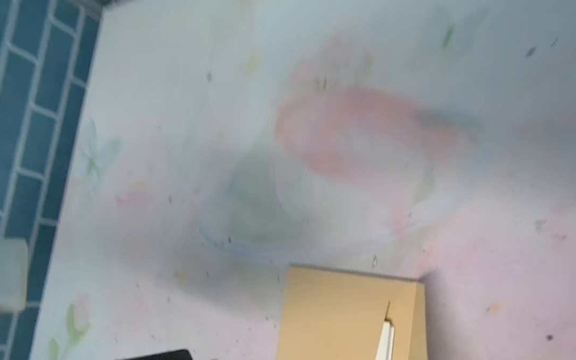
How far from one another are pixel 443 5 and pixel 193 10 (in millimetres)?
306

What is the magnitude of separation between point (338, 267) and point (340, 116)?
121mm

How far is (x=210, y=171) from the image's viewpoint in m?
0.395

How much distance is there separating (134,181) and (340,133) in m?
0.285

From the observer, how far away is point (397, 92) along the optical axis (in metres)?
0.295

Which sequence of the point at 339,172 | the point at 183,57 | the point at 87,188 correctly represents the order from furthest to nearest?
the point at 87,188, the point at 183,57, the point at 339,172

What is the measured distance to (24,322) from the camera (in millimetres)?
565

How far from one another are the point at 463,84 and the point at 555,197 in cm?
9.8

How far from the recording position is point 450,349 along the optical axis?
0.718 feet

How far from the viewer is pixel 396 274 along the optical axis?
0.253 metres

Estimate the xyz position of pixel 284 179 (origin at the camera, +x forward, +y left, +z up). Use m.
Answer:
(0.335, 0.002, -0.002)

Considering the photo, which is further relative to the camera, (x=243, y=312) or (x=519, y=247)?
(x=243, y=312)

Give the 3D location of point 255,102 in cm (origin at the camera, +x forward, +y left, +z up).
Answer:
(38.4, 3.1, 6.9)

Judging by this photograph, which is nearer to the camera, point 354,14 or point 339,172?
point 339,172

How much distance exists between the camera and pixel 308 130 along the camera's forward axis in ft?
1.100

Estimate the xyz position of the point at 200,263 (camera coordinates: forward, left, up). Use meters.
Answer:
(0.369, 0.089, -0.083)

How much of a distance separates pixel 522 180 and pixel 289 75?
222 millimetres

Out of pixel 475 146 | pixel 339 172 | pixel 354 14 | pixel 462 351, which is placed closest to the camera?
pixel 462 351

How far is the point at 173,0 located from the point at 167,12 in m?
0.015

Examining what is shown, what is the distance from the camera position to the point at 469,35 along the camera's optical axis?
0.902 ft

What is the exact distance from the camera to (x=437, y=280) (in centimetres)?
23.6

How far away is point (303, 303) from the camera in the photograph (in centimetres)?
28.9

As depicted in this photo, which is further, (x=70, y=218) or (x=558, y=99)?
(x=70, y=218)
